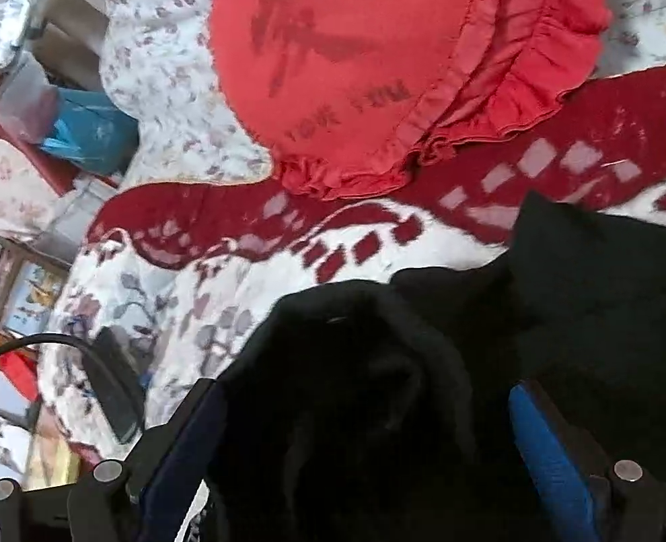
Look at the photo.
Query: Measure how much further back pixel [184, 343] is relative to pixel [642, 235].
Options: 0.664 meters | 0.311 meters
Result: 0.311 meters
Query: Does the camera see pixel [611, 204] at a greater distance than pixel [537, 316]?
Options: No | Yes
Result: Yes
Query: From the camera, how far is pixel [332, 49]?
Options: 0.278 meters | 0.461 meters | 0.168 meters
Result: 0.278 meters
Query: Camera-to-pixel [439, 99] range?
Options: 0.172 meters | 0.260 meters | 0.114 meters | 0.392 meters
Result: 0.260 meters
